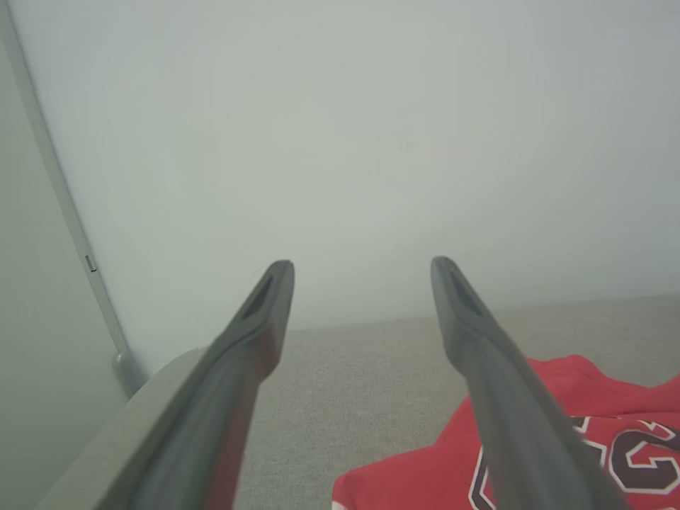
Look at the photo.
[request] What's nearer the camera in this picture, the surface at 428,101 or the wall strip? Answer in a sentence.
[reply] Between the surface at 428,101 and the wall strip, the lens is nearest to the surface at 428,101.
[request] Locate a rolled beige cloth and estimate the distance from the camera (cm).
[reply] This photo doesn't show any rolled beige cloth.
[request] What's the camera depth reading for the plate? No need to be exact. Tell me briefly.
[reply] There isn't a plate in this view.
